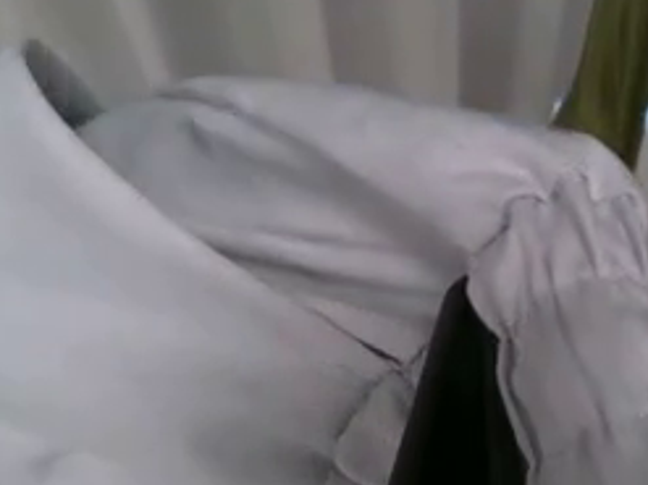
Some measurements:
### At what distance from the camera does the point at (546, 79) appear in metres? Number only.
1.45

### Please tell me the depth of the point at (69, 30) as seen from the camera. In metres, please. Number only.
1.31

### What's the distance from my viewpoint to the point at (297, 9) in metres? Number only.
1.33

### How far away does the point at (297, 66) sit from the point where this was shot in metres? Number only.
1.43

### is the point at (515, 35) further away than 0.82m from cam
yes

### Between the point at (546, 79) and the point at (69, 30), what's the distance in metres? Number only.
0.75

